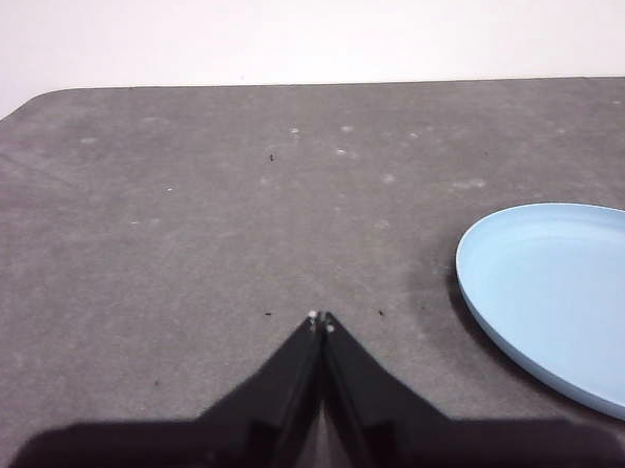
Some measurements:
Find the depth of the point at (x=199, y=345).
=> It's 285 millimetres away.
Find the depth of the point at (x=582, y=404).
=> It's 236 millimetres away.
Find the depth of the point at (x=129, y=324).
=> It's 302 millimetres away.
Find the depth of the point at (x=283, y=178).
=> It's 471 millimetres away.
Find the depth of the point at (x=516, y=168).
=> It's 486 millimetres away.
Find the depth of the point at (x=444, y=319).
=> It's 303 millimetres away.
